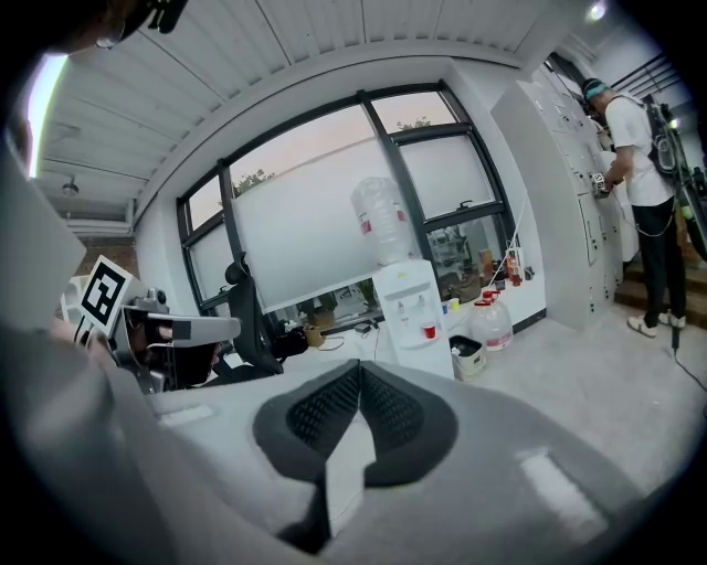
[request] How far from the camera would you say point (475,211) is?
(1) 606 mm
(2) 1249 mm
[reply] (2) 1249 mm
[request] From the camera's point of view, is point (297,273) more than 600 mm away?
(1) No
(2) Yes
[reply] (2) Yes
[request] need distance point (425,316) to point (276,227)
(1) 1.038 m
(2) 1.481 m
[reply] (2) 1.481 m
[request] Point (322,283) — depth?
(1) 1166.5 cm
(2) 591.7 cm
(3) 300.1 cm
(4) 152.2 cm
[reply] (4) 152.2 cm
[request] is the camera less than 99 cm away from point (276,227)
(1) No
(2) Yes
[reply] (1) No
